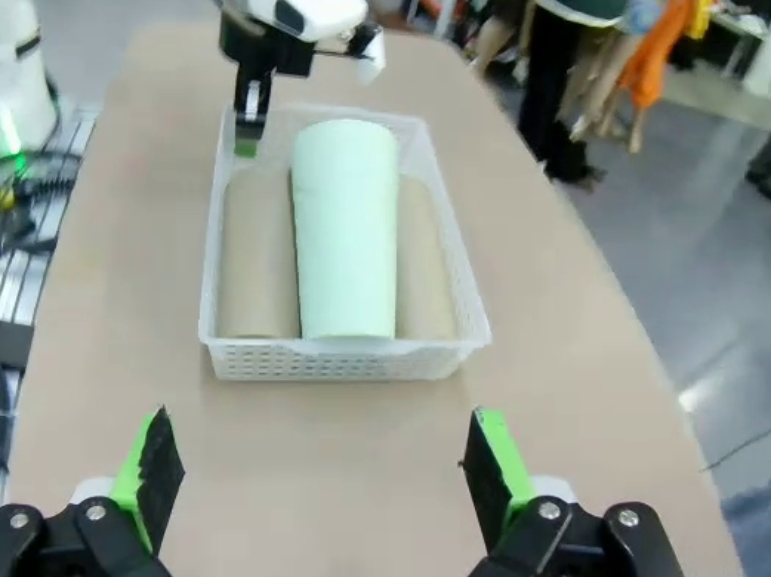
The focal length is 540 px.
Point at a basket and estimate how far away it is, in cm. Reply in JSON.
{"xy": [355, 358], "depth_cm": 38.4}
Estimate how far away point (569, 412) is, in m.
0.432
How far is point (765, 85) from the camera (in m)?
4.029
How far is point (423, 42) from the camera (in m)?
0.936
